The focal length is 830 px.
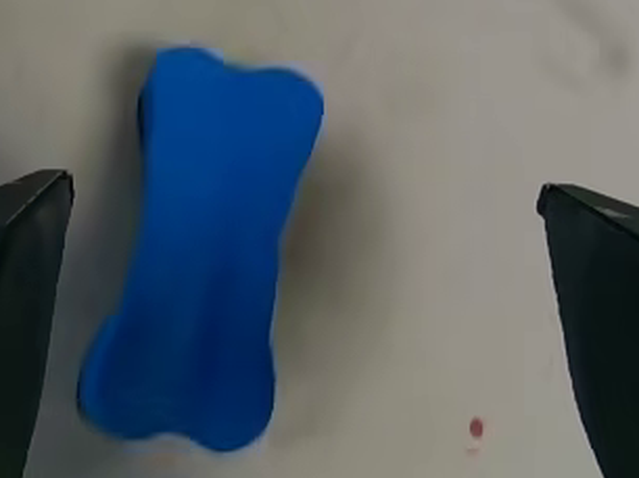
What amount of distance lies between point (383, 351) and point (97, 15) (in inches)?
3.02

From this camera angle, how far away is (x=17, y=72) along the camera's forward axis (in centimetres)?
13.6

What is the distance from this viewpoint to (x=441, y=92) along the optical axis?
15.4cm

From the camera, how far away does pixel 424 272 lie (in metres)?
0.146

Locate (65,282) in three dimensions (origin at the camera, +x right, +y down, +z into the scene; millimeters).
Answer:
(-41, 7, 132)

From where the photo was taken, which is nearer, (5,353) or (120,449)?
(5,353)

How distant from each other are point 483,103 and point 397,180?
2.3 centimetres

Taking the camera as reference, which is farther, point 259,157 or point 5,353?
point 259,157

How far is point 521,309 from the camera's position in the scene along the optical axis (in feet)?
0.490

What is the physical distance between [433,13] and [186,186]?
66 mm

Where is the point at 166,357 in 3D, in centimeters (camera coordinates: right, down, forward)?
(-2.1, 1.6, 11.3)

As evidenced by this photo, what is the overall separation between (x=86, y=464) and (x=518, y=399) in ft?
0.236

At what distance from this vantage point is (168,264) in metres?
0.116

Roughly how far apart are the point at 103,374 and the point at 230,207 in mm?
29

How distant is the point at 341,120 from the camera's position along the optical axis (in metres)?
0.148

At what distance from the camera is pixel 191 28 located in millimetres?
144

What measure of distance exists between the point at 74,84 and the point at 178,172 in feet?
0.108

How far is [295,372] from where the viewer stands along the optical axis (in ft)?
0.450

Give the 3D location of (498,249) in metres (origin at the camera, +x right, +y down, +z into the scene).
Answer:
(0.031, 0.002, 0.150)

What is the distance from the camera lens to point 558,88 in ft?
0.526

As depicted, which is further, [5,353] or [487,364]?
[487,364]
